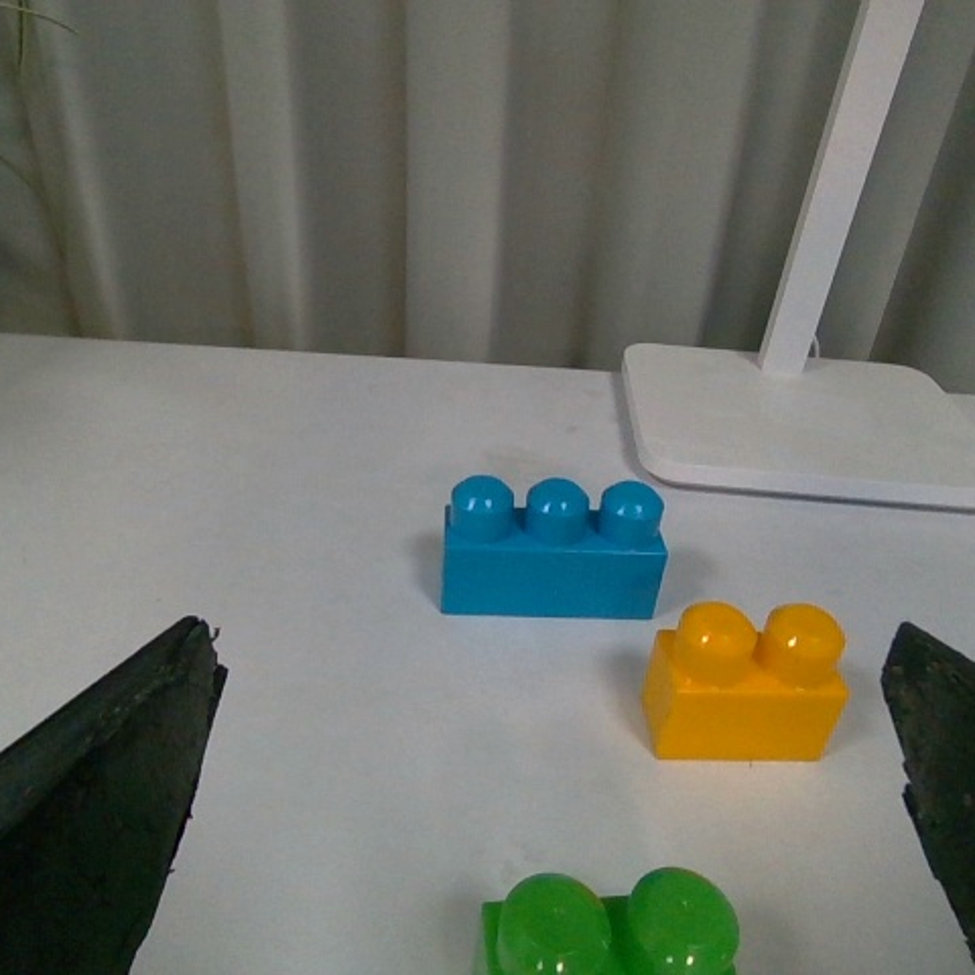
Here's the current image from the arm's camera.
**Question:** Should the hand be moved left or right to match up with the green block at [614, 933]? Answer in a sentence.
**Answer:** The green block at [614, 933] is positioned to the gripper's right.

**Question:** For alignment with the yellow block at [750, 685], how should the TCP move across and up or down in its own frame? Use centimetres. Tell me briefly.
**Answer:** Shift 9.0 centimetres right and 13.2 centimetres down.

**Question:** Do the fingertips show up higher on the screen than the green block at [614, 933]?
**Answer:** Yes.

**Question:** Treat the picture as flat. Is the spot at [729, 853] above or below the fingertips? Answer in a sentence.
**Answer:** The spot at [729, 853] appears below the fingertips in the picture.

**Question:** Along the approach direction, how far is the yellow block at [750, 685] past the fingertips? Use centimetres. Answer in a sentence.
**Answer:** Moving straight along its axis, the tool tip reaches the level of the yellow block at [750, 685] after 13.4 centimetres.

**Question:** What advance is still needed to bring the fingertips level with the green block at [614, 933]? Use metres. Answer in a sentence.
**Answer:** The green block at [614, 933] lies ahead of the gripper tips, along the gripper axis, by 0.044 metres.

